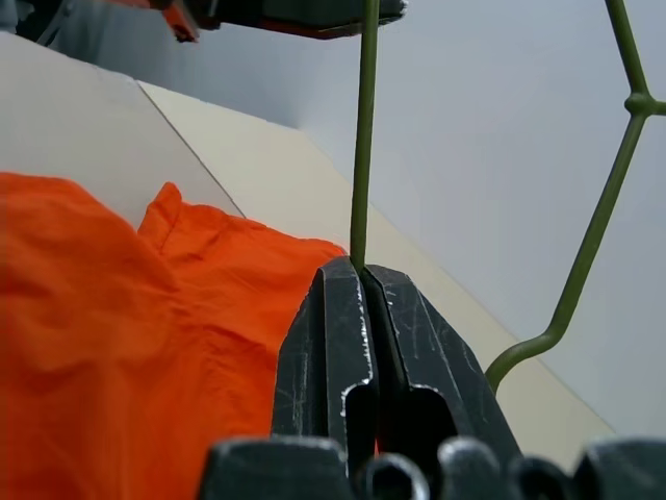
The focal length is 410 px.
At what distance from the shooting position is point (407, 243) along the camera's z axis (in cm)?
69.5

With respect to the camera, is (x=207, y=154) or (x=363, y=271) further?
(x=207, y=154)

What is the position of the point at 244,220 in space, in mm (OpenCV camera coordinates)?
(-83, -29, 410)

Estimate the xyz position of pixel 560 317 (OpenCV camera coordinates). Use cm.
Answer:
(5.9, 1.7, 10.3)

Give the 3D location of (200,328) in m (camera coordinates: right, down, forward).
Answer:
(-0.085, 0.053, 0.273)

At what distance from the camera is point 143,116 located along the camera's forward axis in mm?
522

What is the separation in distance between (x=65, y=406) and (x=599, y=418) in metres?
0.644

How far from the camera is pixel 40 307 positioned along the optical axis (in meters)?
0.226

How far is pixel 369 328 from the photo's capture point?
6.8 centimetres

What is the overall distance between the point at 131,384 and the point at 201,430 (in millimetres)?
45

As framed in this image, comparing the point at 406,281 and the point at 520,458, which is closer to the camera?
the point at 520,458

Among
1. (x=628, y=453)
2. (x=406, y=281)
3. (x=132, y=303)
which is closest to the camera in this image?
(x=628, y=453)

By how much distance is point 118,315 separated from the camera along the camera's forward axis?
245 mm

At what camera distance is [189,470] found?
204 mm

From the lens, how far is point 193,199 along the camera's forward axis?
0.429 metres

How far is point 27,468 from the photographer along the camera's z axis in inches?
6.75

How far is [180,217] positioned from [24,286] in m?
0.162

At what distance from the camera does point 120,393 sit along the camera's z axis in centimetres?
20.7

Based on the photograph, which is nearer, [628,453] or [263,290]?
[628,453]

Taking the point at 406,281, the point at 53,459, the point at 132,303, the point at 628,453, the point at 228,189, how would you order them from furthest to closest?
the point at 228,189 → the point at 132,303 → the point at 53,459 → the point at 406,281 → the point at 628,453

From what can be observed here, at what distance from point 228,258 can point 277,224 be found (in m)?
0.131

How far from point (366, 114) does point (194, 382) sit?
0.208 metres
